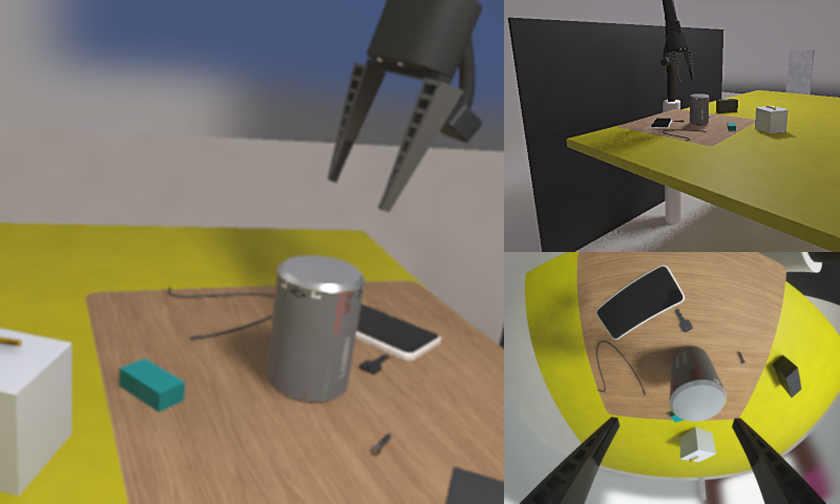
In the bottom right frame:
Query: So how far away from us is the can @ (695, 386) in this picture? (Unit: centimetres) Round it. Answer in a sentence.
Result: The can @ (695, 386) is at a depth of 14 centimetres.
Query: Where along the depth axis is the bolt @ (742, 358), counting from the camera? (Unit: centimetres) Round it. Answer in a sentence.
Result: The distance from the camera to the bolt @ (742, 358) is 23 centimetres.
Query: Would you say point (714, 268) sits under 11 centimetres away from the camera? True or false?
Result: False.
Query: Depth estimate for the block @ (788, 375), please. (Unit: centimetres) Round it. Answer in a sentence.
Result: The block @ (788, 375) sits 20 centimetres from the camera.
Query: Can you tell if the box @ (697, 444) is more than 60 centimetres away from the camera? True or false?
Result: False.
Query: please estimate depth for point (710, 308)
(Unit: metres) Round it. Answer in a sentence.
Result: Along the camera's viewing axis, point (710, 308) is 0.19 metres out.
